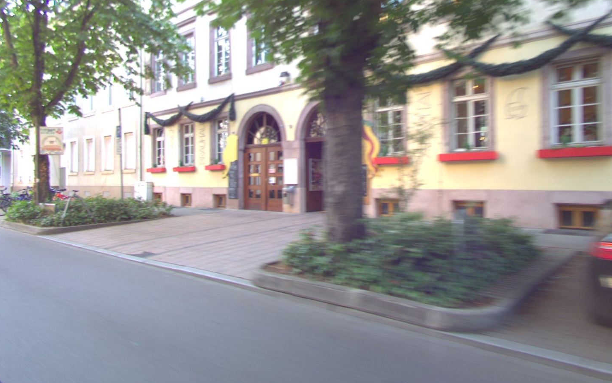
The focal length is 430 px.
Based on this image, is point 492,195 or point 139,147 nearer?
point 492,195

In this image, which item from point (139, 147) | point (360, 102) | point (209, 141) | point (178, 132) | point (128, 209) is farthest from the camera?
point (139, 147)

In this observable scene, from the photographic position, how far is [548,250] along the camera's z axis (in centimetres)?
704

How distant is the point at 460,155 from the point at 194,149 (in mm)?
12012

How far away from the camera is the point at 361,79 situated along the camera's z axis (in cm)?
543

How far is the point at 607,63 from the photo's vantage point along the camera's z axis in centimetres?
846

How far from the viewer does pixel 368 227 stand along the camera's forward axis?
17.8 ft

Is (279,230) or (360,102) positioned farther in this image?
(279,230)

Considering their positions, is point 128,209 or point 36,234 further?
point 128,209

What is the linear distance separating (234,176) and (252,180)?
82cm

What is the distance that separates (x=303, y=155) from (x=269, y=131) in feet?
6.46

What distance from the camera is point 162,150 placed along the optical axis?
20.9 meters

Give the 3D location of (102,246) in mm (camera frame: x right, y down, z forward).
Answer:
(-4630, 1201, 10051)

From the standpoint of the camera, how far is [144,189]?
20.9 metres

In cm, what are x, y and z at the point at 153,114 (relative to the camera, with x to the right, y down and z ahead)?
(-738, -364, 2094)

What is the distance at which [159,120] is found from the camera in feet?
67.6

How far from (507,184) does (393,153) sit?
3.24 m

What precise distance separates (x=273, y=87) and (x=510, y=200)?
29.4 ft

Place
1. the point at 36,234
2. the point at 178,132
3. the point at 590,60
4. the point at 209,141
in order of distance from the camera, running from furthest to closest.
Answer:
the point at 178,132 > the point at 209,141 > the point at 36,234 > the point at 590,60

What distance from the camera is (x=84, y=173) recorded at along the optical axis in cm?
2653

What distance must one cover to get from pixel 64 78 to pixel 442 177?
12.9 meters

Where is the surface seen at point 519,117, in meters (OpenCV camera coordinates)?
(4.98, -1.68, 9.65)

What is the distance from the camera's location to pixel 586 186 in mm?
8814
